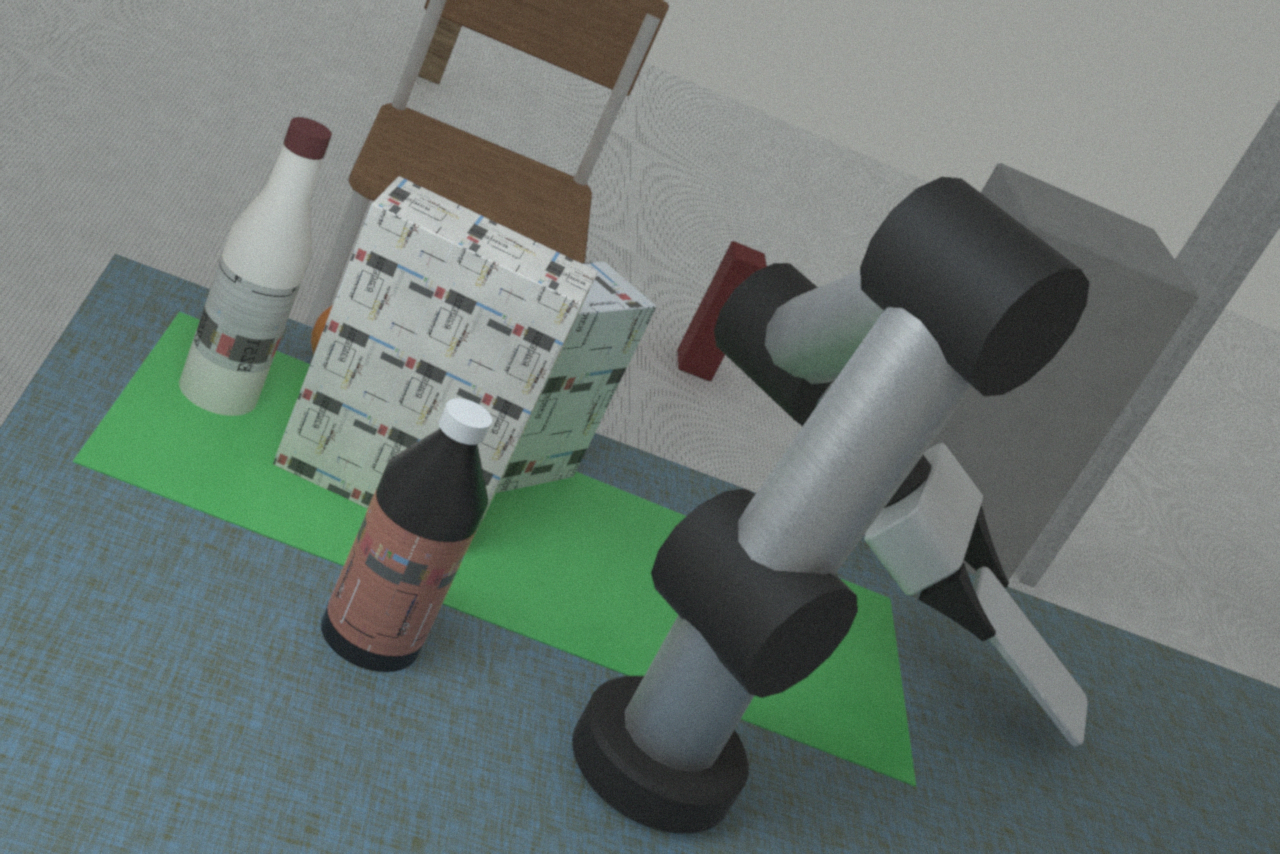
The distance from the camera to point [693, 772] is 1069 millimeters.
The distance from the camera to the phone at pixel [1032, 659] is 1315 millimeters.
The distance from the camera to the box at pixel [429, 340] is 1149 millimeters.
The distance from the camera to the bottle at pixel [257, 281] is 1183 millimeters.
